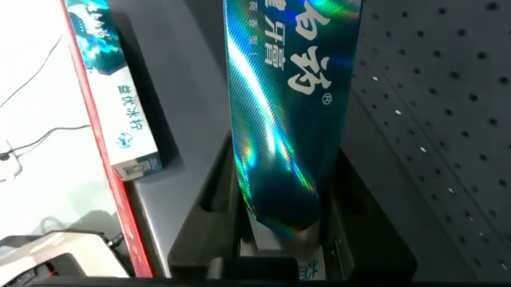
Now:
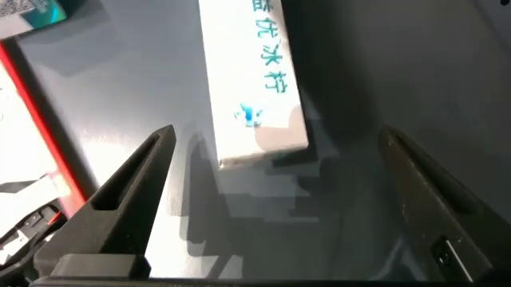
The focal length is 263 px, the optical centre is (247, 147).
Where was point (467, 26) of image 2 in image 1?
[403, 191]
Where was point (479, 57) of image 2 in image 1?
[411, 212]
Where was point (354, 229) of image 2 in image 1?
out of view
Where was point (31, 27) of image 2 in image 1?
[143, 175]
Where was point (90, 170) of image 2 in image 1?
[162, 269]
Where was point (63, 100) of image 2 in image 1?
[152, 221]
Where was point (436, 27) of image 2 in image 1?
[384, 190]
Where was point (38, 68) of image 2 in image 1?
[141, 198]
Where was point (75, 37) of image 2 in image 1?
[165, 180]
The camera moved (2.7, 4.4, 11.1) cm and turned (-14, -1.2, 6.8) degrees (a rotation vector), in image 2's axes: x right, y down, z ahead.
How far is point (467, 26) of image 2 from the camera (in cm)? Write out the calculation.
Match in image 1: (403, 191)
Lens distortion: too large to triangulate
Estimated depth ≈ 18.8 cm
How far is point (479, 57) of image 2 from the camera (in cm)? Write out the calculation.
Match in image 1: (411, 212)
Lens distortion: too large to triangulate
Estimated depth ≈ 18.5 cm
